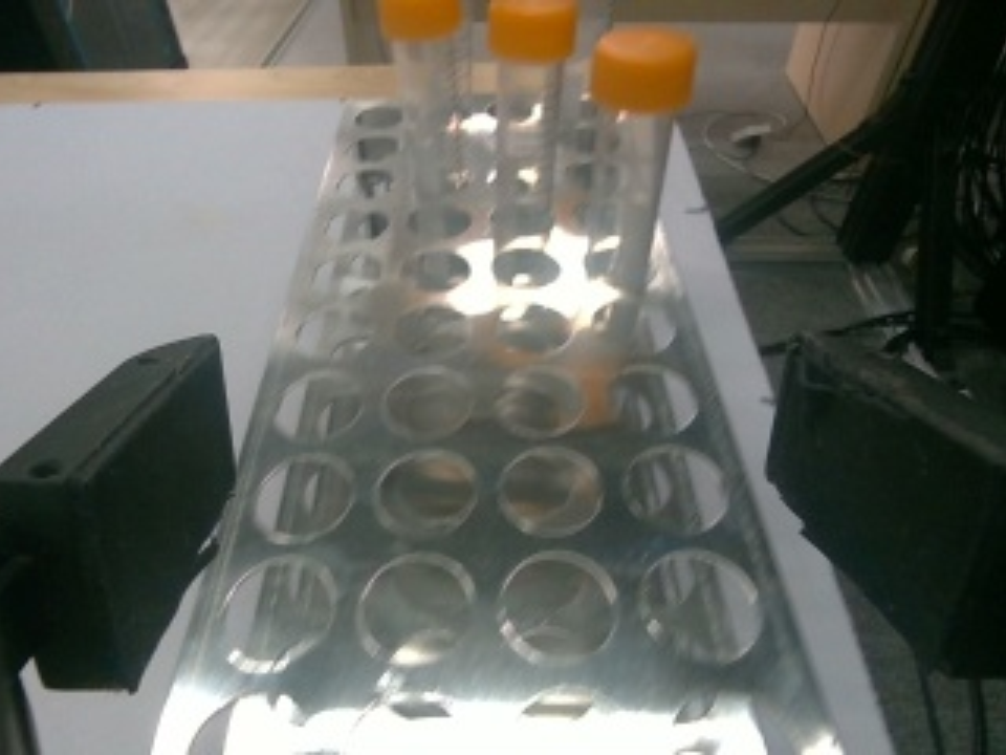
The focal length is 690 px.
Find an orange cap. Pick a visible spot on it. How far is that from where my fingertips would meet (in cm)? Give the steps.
Where the fingertips would meet: pixel (506, 417), depth ≈ 11.2 cm
Orange cap: pixel (646, 55), depth ≈ 14.1 cm
Forward = object depth − fingertip depth = 14.1 − 11.2 = 2.9 cm
Right of the fingertips ≈ 3.1 cm
Down from the fingertips ≈ -7.3 cm
Total distance = √(forward² + right² + down²) = √(2.9² + 3.1² + (-7.3)²) = 8.4 cm
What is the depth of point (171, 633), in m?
0.19
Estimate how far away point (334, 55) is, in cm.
225.1
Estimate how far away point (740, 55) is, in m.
2.17
